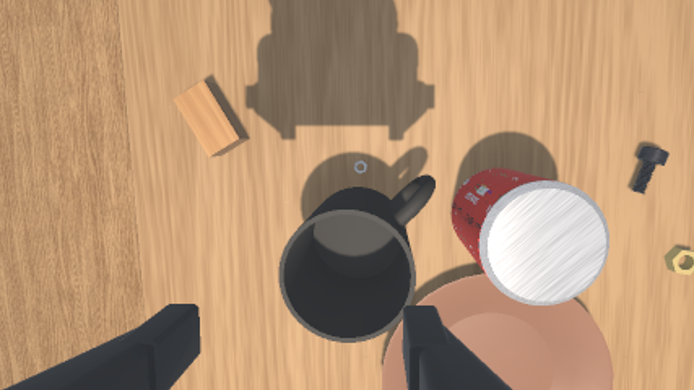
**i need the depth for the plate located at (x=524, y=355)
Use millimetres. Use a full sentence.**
In this image, the depth of the plate located at (x=524, y=355) is roughly 353 millimetres.

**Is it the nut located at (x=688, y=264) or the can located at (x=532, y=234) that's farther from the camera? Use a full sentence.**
Between the nut located at (x=688, y=264) and the can located at (x=532, y=234), the more distant from the lens is the nut.

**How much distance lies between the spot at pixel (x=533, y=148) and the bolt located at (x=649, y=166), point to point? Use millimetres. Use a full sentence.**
The straight-line distance between the spot at pixel (x=533, y=148) and the bolt located at (x=649, y=166) is 86 millimetres.

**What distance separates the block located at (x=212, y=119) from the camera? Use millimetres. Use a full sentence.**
The depth of the block located at (x=212, y=119) is 327 millimetres.

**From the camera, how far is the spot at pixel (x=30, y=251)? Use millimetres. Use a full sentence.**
The spot at pixel (x=30, y=251) is at a depth of 1272 millimetres.

